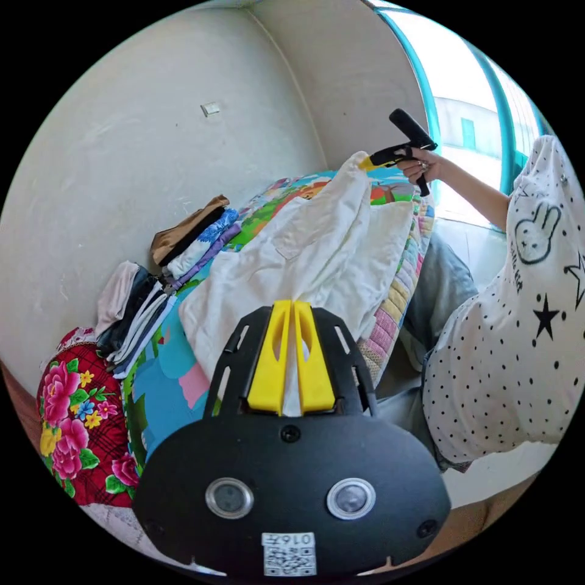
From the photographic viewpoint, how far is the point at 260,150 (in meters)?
1.090

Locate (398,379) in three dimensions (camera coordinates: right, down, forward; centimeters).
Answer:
(55.5, 43.0, 75.5)

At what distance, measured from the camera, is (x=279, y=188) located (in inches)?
43.05

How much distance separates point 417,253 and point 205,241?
817 millimetres

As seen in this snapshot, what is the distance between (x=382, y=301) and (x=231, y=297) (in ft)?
1.199

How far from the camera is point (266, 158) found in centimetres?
116.3

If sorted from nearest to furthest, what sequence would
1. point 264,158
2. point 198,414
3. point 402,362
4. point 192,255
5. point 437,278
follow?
point 198,414, point 437,278, point 192,255, point 402,362, point 264,158

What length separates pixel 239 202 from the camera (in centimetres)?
115.7

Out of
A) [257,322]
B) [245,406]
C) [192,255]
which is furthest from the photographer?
[192,255]

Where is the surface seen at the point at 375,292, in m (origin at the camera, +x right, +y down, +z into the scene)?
(0.152, -0.010, 0.303)

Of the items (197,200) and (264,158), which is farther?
(264,158)

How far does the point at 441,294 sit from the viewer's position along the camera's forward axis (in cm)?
45.4

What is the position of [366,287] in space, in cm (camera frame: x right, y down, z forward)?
(13.7, -2.0, 31.1)

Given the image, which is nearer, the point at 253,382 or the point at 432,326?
the point at 253,382

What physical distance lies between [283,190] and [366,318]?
1.063 metres

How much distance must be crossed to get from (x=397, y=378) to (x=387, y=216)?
80.3 cm

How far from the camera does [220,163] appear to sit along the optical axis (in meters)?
0.922

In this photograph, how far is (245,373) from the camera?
0.070 m

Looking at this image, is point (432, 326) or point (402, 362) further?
point (402, 362)

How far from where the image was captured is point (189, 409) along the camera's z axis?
1.011 ft

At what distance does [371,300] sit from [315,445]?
0.954 ft

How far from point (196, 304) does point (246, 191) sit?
1.098m

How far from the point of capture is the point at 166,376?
0.397 meters
